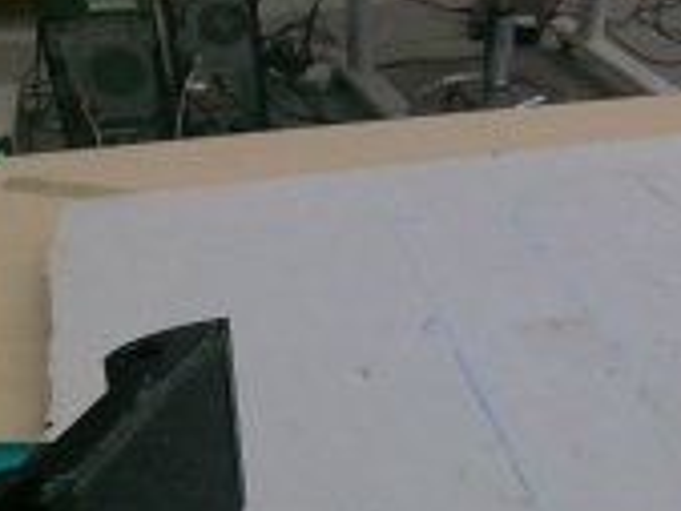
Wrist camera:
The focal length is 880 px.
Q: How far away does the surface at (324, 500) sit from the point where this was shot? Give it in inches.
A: 9.8 in
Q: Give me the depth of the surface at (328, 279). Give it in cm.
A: 34.0 cm
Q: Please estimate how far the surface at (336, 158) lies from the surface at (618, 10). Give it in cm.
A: 224.3 cm
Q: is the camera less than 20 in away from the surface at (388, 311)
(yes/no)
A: yes
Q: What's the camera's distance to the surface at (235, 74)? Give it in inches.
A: 66.1 in
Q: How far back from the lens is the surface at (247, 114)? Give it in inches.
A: 67.8 in
